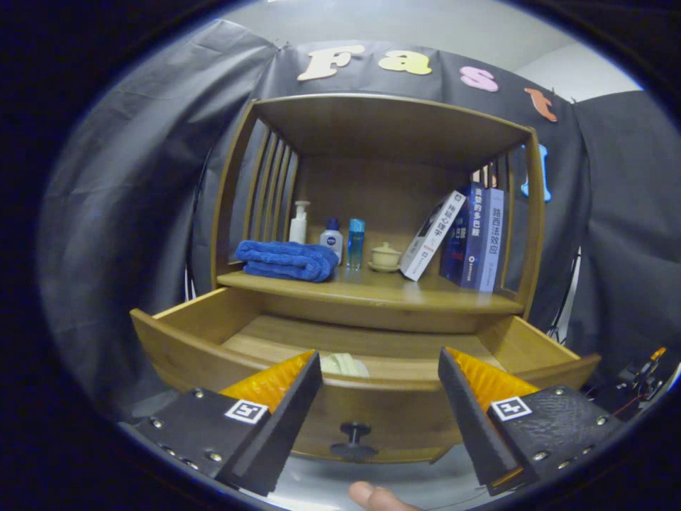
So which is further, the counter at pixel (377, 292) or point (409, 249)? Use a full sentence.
Checking the counter at pixel (377, 292) against point (409, 249), the farther from the camera turns out to be point (409, 249).
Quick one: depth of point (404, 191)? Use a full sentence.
Measured from the camera, point (404, 191) is 66.0 cm away.
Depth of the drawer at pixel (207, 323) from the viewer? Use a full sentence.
The camera is separated from the drawer at pixel (207, 323) by 31.7 cm.
